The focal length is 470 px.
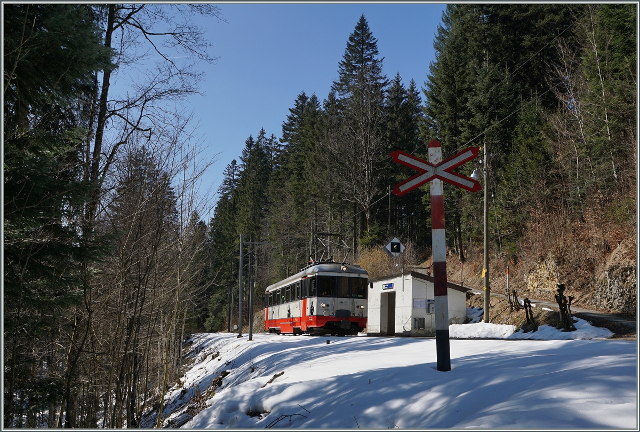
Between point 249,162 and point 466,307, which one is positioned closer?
point 466,307

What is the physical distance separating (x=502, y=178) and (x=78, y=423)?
96.2ft

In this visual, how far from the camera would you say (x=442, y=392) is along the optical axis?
15.9ft

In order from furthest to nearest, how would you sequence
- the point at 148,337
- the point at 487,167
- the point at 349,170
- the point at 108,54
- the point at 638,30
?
the point at 349,170
the point at 487,167
the point at 148,337
the point at 108,54
the point at 638,30

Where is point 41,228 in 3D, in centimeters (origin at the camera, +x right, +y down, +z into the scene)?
(-390, 18, 660)

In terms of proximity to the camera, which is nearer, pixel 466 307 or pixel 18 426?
pixel 18 426

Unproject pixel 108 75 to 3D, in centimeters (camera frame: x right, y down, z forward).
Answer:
(-560, -372, 1242)

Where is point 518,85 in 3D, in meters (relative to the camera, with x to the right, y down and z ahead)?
(14.23, -9.38, 33.78)

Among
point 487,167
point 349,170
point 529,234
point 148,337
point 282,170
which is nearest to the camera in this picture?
point 148,337

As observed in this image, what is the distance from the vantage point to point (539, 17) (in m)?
35.9

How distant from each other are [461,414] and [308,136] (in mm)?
47696

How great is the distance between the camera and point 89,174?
9.53m

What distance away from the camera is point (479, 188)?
18.8 ft

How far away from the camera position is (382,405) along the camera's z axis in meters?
5.10

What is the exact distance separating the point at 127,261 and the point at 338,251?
30.3 metres

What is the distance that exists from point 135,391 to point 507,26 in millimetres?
38257

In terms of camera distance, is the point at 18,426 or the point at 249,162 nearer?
the point at 18,426

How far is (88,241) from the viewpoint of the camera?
620cm

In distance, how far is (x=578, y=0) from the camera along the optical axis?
9.62 metres

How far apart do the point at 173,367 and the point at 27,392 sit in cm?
1254

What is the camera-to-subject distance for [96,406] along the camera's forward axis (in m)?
10.6

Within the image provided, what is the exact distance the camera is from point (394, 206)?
4466 cm

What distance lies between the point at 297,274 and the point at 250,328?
3.43m
